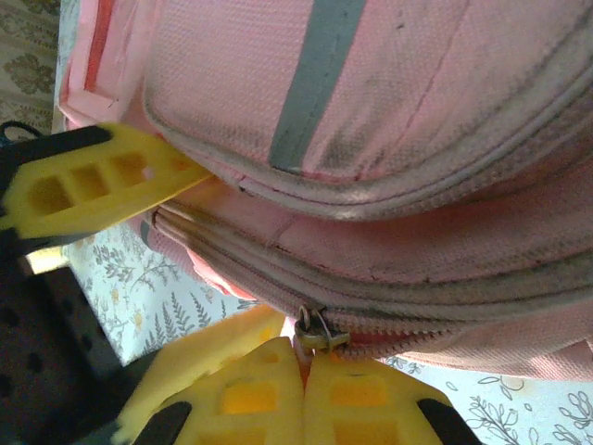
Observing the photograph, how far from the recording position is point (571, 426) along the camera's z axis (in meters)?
0.147

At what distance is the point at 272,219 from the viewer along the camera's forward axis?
9.4 cm

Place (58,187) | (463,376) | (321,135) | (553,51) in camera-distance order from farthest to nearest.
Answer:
(463,376) > (58,187) > (321,135) > (553,51)

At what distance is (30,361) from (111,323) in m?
0.345

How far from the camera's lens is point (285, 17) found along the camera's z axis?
0.089 m

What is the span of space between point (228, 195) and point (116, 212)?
0.034 m

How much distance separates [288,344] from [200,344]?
0.186 feet

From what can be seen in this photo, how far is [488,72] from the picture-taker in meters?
0.061

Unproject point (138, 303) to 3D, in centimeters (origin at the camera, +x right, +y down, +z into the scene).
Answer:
(-16.8, 8.5, 37.6)

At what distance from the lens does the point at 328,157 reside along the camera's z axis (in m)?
0.079

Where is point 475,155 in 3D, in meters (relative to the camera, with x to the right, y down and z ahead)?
(0.030, -0.011, 0.061)

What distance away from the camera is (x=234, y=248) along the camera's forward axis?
9.9 centimetres

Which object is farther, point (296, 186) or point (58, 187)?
point (58, 187)

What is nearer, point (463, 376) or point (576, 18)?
point (576, 18)

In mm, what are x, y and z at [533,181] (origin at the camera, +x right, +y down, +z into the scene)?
(44, -8, 67)

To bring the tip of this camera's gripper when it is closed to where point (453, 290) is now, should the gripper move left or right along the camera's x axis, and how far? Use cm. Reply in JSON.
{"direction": "right", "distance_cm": 2.9}

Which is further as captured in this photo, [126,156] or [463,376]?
[463,376]

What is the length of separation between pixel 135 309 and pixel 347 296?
36.0cm

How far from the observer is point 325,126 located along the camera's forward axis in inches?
3.15

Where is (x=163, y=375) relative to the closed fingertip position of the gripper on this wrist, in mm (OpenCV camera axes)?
(-46, 15, 24)

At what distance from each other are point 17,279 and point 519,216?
0.467 feet

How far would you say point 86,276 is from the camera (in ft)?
1.530

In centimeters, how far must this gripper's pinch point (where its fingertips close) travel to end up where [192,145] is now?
7.0

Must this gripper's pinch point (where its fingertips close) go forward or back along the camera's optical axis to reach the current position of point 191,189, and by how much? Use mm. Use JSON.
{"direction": "forward", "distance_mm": 30}

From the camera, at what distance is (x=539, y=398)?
15.4 centimetres

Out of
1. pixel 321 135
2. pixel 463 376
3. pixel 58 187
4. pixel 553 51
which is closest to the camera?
pixel 553 51
